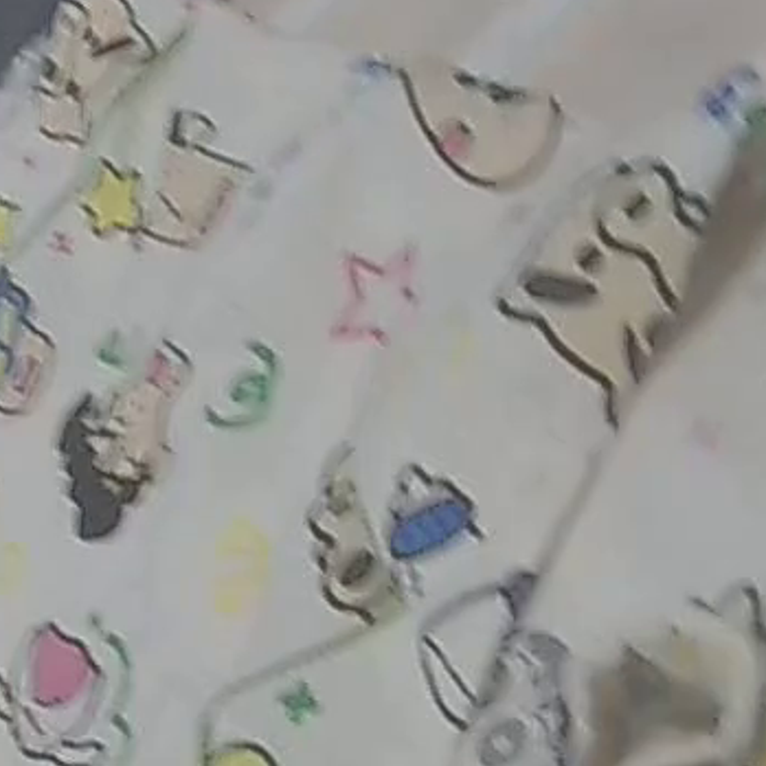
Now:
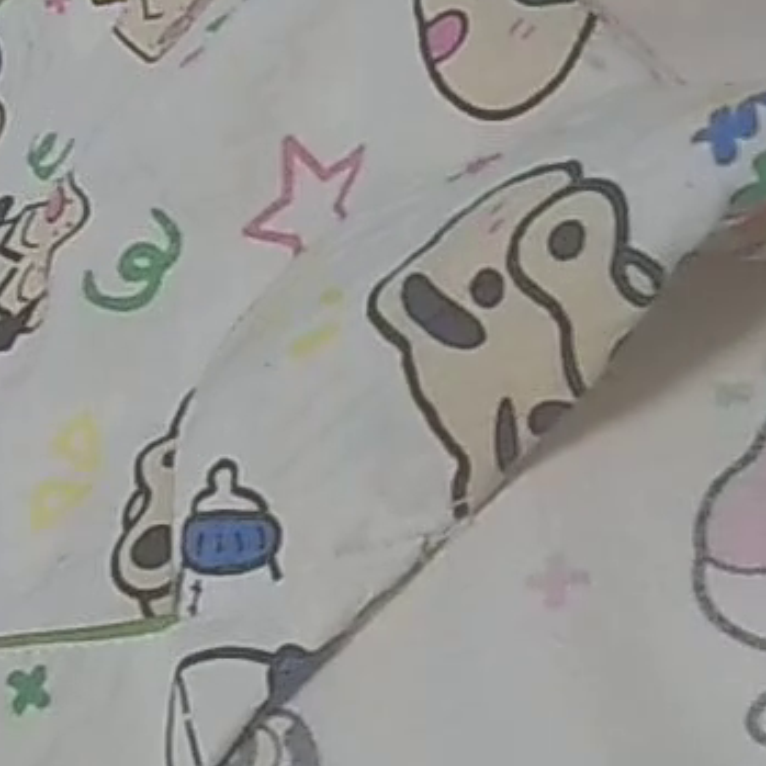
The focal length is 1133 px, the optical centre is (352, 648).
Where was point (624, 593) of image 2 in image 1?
[752, 424]
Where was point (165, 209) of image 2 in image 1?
[258, 339]
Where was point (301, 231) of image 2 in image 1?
[377, 320]
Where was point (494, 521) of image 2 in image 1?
[638, 423]
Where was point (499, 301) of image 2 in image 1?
[599, 263]
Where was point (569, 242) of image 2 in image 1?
[637, 206]
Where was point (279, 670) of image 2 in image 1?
[513, 595]
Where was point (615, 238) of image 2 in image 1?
[669, 191]
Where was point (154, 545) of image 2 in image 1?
[358, 566]
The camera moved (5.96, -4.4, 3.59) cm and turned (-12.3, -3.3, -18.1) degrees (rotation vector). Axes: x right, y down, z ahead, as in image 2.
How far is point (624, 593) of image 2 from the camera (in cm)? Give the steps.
Same point in image 1: (752, 424)
Lens distortion: too large to triangulate
Depth ≈ 13.4 cm
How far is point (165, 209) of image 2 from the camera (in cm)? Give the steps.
Same point in image 1: (258, 339)
Lens distortion: too large to triangulate
Depth ≈ 20.2 cm
